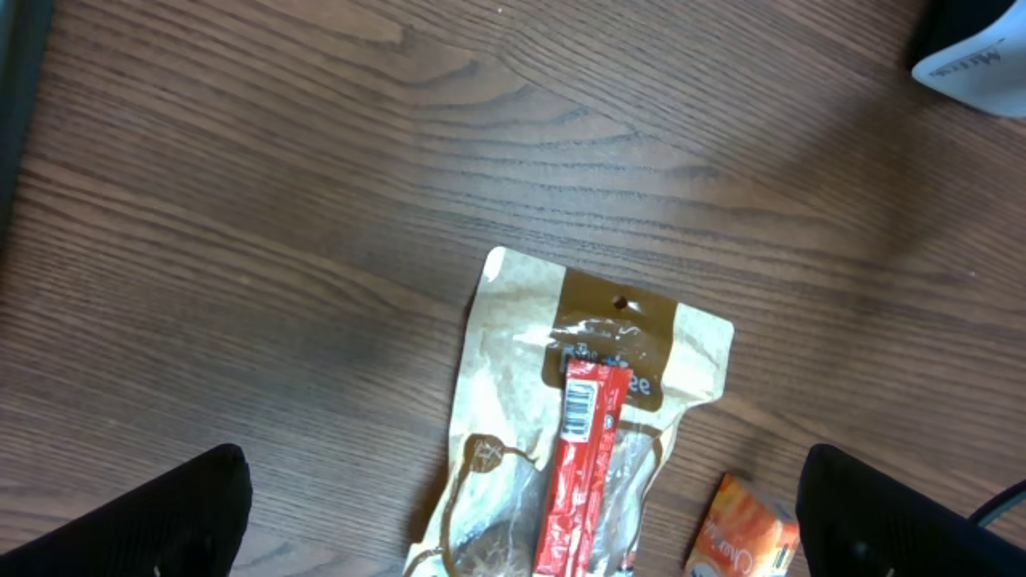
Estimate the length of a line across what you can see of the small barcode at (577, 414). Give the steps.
Physical size: about 3.3 cm
Opposite edges: (574, 442), (582, 380)
Size in the image = sqrt((582 - 574)^2 + (442 - 380)^2) = 63 px
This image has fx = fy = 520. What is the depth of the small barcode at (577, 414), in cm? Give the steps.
Distance = focal length * physical size / size in the image = 520 * 3.3 / 63 = 27.2 cm
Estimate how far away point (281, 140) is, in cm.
25.5
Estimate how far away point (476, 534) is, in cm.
28.3
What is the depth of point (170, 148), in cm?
24.7
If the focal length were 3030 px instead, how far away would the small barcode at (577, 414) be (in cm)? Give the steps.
Distance = focal length * physical size / size in the image = 3030 * 3.3 / 63 = 158.7 cm
